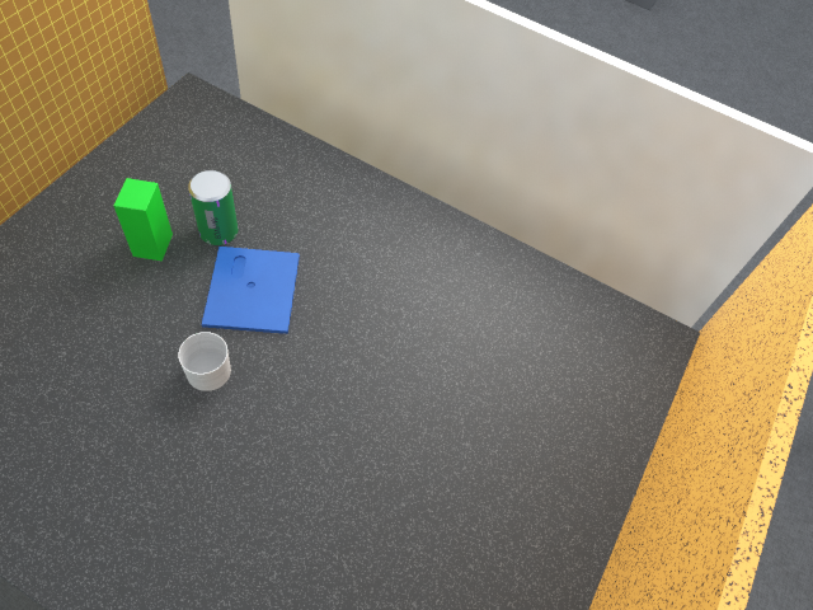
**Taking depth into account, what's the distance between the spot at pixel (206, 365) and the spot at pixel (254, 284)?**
16.3 cm

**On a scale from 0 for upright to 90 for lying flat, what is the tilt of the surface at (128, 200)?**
89°

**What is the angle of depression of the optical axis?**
57°

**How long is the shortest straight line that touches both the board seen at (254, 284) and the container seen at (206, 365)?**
4.4 cm

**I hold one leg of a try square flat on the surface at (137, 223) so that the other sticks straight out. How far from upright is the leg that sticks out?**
90°

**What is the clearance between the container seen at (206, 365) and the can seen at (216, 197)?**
20.3 cm

